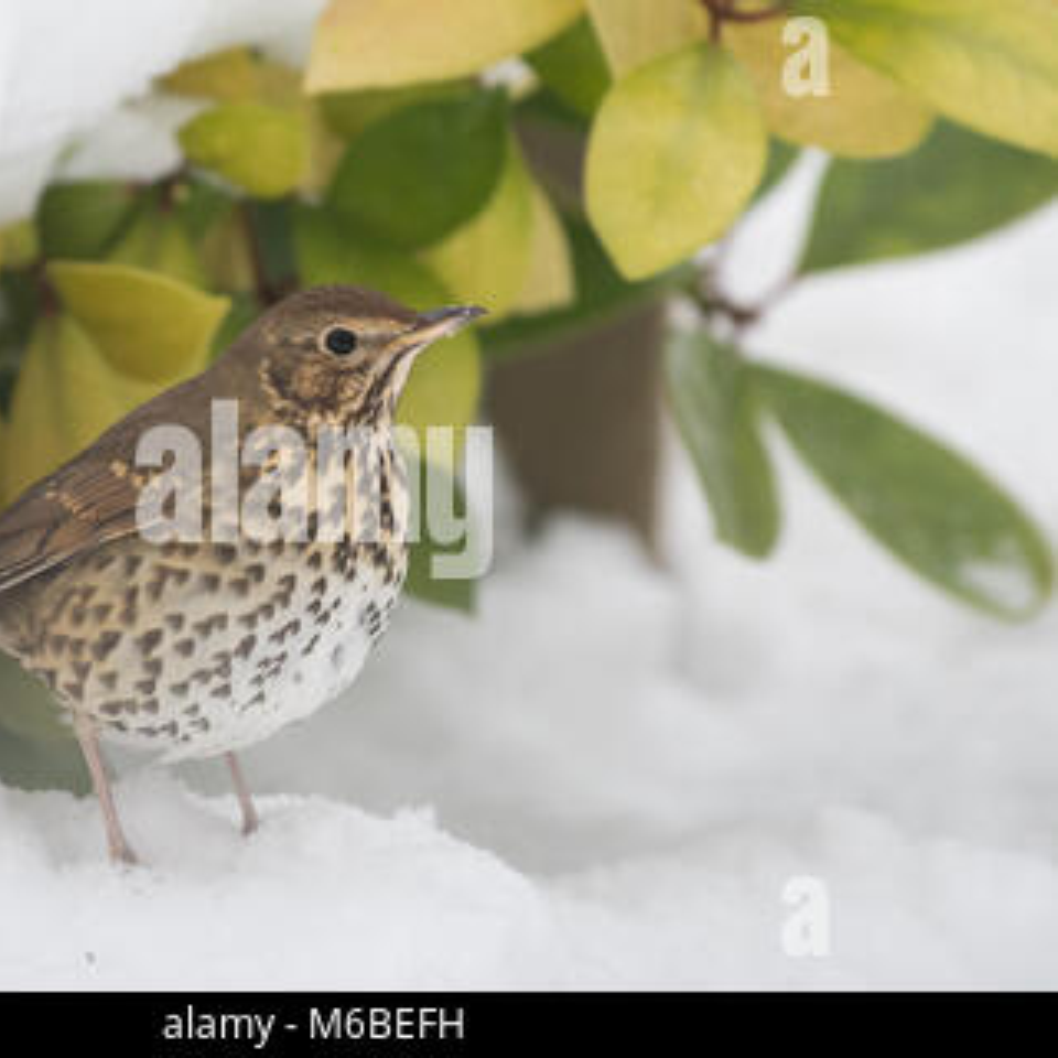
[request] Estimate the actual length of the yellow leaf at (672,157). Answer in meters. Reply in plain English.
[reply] 0.068 m, roughly.
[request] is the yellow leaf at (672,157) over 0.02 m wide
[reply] Yep.
